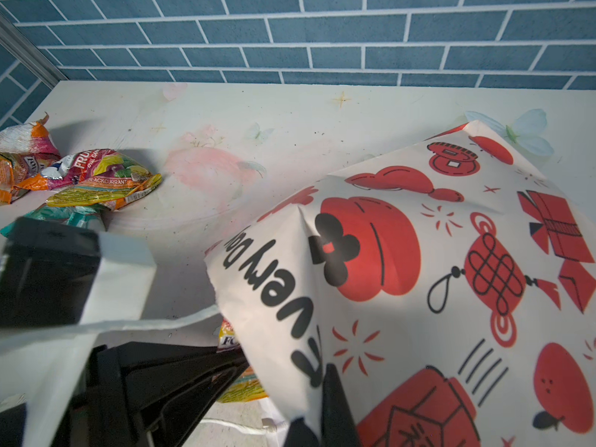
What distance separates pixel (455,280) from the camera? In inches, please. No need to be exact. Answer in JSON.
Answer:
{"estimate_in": 5}
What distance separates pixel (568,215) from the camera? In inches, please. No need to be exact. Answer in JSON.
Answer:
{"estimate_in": 7}
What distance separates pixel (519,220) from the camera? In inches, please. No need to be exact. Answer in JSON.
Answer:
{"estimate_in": 6}
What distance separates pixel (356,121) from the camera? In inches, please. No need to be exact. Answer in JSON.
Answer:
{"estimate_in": 15}
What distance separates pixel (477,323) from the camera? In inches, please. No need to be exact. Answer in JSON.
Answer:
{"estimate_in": 5}
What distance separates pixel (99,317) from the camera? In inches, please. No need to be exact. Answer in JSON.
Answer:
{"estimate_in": 4}
